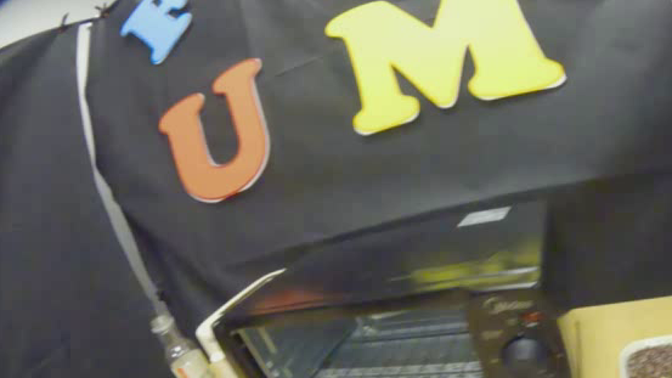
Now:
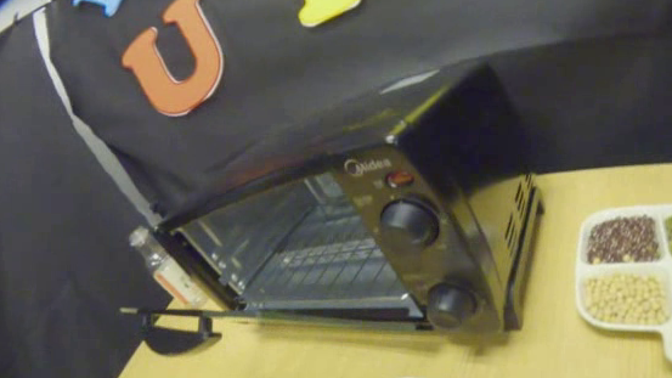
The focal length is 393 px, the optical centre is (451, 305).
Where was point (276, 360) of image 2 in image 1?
out of view
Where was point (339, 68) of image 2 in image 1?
[385, 186]
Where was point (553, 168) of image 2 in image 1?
[585, 302]
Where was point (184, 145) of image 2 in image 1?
[207, 234]
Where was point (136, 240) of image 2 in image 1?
[159, 327]
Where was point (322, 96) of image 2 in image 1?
[364, 212]
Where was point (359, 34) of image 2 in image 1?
[408, 149]
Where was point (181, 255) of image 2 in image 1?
[237, 358]
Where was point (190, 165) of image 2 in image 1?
[210, 258]
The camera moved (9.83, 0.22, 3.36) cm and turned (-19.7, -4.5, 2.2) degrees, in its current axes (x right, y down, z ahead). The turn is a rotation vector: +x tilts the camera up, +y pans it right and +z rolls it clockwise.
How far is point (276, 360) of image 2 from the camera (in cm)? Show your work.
Same point in image 1: out of view, so can't triangulate
Estimated depth ≈ 40.6 cm
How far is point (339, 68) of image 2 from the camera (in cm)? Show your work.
Same point in image 1: (385, 186)
Lens distortion: too large to triangulate
Estimated depth ≈ 49.2 cm
